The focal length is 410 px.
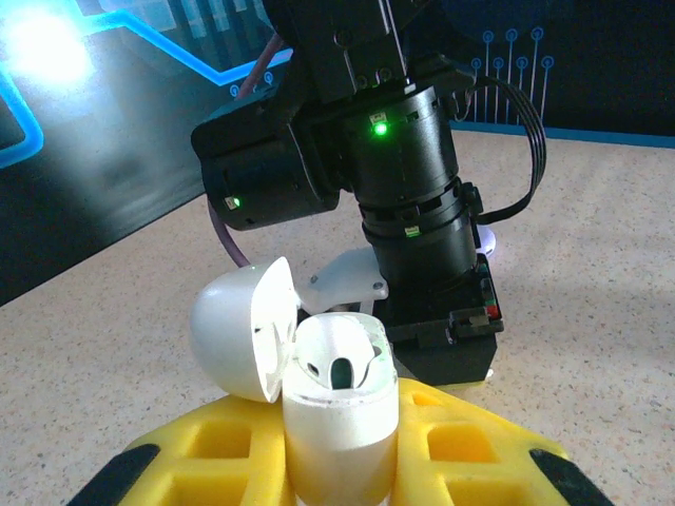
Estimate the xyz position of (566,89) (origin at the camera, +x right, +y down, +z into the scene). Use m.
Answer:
(0.339, -0.241, 0.600)

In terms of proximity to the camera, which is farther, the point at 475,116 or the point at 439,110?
the point at 475,116

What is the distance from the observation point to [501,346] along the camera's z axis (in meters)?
0.310

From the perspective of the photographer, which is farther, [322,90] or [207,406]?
[322,90]

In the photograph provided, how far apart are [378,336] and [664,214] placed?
45.4cm

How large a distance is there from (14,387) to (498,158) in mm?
609

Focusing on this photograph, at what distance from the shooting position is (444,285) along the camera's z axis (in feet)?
0.730

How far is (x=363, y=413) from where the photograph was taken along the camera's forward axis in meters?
0.061

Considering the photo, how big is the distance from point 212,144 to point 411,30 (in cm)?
62.6

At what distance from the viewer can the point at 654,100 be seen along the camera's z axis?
1.774 ft

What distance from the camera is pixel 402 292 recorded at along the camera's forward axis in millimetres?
231

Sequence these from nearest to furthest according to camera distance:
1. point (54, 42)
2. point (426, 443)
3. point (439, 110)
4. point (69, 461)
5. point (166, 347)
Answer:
point (426, 443)
point (439, 110)
point (69, 461)
point (166, 347)
point (54, 42)

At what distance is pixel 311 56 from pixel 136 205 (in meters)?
0.507

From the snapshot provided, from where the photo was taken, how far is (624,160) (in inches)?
19.78

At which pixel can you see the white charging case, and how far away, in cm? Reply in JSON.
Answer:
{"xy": [338, 412], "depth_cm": 6.0}

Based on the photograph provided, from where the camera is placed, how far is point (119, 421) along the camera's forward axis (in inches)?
12.48

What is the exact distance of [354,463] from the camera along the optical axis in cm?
6.2

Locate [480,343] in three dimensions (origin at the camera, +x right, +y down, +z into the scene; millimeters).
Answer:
(81, 51, 231)
